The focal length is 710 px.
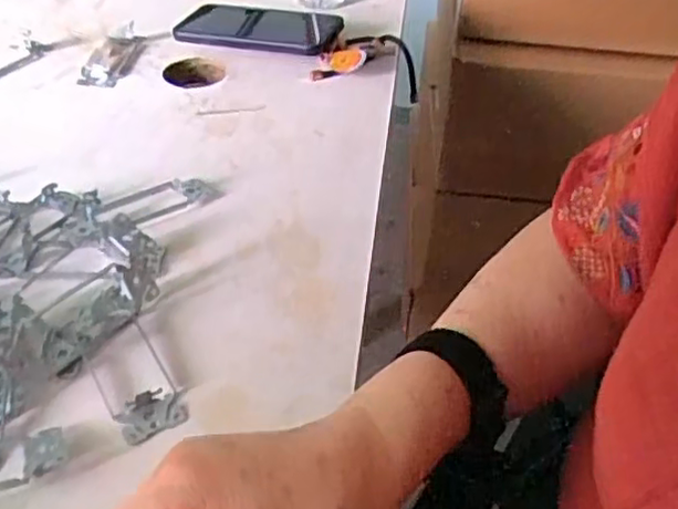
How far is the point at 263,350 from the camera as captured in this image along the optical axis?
0.432 m

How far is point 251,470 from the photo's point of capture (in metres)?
0.267

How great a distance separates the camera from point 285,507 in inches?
10.32

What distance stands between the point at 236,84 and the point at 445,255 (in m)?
0.580

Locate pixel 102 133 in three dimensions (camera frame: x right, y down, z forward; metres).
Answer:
(-0.198, -0.102, 0.600)

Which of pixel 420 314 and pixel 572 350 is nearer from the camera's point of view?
pixel 572 350

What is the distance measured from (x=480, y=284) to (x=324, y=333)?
11.7 cm

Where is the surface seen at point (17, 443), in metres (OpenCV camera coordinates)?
(-0.168, 0.099, 0.376)

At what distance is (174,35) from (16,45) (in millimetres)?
150

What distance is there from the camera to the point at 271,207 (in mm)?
536

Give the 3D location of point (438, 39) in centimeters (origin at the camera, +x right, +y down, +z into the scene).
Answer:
(16.6, -35.8, 116.7)

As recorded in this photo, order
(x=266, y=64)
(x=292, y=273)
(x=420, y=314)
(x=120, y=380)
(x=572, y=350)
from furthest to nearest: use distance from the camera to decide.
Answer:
(x=420, y=314)
(x=266, y=64)
(x=292, y=273)
(x=120, y=380)
(x=572, y=350)

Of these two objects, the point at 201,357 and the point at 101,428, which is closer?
the point at 101,428

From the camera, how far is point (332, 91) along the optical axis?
2.133 feet

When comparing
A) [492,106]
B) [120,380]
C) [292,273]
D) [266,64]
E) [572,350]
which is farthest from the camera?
[492,106]

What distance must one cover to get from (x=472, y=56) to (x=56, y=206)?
55.5cm

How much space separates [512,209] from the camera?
1.087 metres

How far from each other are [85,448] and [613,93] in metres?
0.810

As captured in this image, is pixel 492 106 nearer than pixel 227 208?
No

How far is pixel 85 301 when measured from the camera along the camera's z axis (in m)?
0.439

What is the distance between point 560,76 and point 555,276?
2.021 feet

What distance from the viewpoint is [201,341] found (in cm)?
43.6

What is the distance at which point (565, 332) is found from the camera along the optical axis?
355mm
